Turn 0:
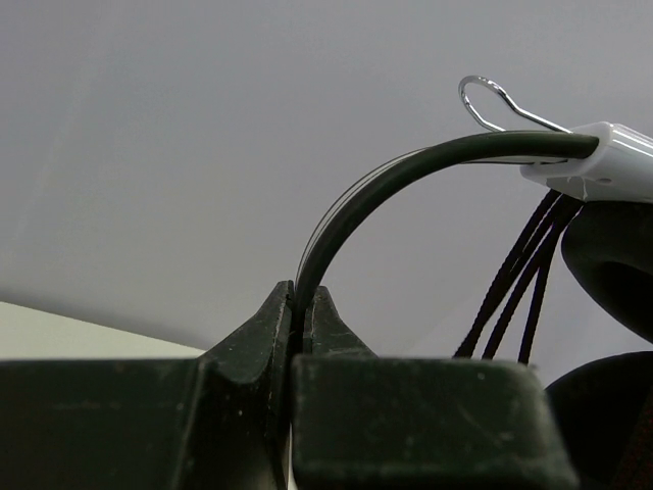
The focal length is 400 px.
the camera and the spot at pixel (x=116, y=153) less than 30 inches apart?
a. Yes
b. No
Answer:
a.
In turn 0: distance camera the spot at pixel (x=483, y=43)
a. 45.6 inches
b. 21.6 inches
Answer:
b.
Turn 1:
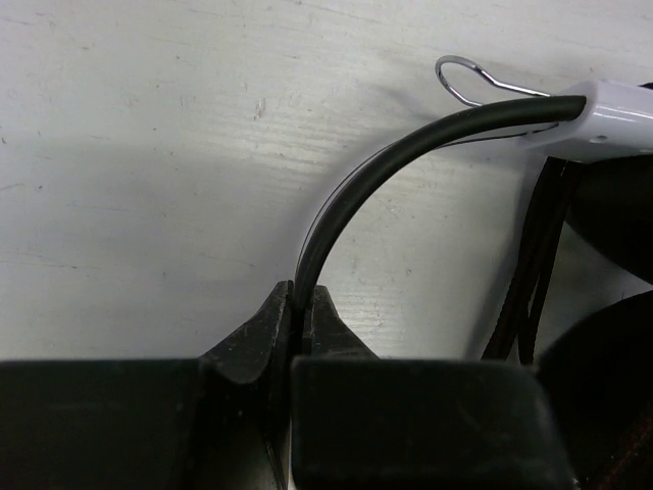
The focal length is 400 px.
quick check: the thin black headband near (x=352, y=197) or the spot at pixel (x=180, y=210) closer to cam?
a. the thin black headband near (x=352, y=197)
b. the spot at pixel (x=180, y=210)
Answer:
a.
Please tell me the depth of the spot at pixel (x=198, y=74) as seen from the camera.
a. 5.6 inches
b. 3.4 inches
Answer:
a.
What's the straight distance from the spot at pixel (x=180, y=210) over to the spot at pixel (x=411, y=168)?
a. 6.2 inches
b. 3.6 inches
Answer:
b.
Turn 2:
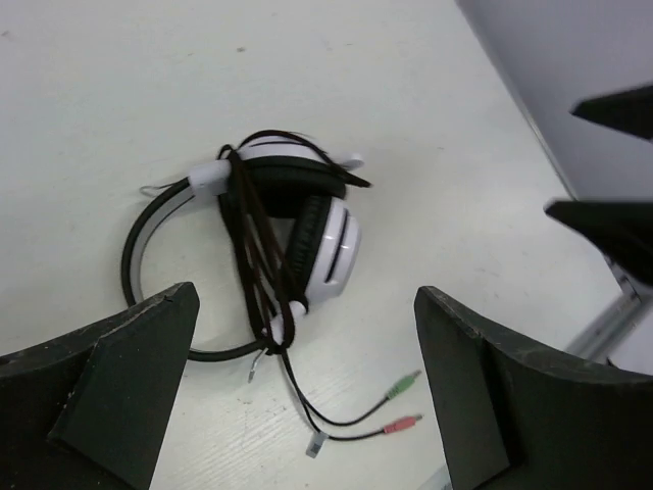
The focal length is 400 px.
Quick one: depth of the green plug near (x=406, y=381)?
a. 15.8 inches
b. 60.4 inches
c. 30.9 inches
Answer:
a.
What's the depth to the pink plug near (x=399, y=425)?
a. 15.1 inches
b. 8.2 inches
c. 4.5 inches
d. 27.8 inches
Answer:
a.
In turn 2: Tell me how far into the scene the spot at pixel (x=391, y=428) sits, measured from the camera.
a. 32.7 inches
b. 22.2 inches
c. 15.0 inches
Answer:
c.
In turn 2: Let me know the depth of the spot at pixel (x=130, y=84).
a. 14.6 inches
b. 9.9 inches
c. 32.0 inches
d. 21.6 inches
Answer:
a.
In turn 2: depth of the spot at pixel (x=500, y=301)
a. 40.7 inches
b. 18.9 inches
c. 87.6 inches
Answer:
b.
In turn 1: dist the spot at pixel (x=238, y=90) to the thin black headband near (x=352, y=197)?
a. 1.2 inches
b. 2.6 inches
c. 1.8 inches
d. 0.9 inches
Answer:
b.
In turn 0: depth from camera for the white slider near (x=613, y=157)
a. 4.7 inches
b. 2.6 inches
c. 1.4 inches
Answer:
a.
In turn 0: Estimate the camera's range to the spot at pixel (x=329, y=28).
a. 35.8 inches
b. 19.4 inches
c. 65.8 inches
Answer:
b.
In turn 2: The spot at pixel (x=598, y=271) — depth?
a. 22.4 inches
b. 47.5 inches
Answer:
a.
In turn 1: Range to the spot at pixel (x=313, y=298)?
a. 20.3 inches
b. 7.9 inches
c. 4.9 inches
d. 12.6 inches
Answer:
c.
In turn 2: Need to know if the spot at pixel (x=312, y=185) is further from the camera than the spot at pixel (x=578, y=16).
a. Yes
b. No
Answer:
b.
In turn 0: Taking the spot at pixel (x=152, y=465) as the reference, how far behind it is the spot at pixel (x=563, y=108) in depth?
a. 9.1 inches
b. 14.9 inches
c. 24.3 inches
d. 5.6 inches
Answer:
c.
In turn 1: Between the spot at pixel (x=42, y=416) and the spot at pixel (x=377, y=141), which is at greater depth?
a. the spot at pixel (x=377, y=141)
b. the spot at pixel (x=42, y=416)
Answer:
a.
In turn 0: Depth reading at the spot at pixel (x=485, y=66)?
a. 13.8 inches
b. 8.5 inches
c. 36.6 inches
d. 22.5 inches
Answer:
d.
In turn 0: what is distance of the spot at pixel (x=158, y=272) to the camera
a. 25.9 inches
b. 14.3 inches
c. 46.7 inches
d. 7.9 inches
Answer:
a.
